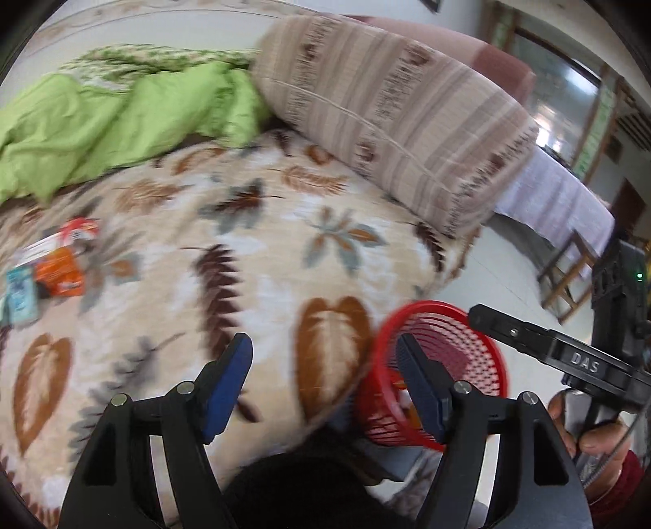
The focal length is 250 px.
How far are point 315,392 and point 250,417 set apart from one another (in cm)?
7.2

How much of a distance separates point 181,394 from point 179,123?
2.223ft

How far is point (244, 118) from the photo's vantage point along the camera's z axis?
55.5 cm

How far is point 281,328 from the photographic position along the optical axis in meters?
0.259

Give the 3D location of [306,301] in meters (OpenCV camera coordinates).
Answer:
(-0.021, 0.035, 0.291)

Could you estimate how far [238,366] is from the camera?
9.8 centimetres

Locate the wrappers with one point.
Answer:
[57, 265]

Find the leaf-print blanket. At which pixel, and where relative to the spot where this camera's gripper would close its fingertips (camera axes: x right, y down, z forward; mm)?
(252,252), offset (-96, -60, 197)

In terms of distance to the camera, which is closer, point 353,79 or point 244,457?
point 244,457

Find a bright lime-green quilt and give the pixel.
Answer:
(122, 110)

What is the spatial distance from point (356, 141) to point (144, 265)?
1.626ft

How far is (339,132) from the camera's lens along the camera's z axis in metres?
0.539

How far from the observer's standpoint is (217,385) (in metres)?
0.077

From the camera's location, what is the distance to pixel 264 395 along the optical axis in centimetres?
21.4

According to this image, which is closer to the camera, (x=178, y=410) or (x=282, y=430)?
(x=178, y=410)

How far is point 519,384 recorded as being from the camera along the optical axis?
0.727 meters

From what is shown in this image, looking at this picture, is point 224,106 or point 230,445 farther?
point 224,106

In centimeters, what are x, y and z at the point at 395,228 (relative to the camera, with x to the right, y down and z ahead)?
(13.0, -7.9, 44.5)

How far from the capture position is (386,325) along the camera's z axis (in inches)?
11.21

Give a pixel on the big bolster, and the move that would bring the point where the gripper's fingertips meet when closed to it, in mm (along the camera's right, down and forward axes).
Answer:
(391, 110), offset (135, -362, 290)

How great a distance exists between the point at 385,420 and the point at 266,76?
0.824 metres
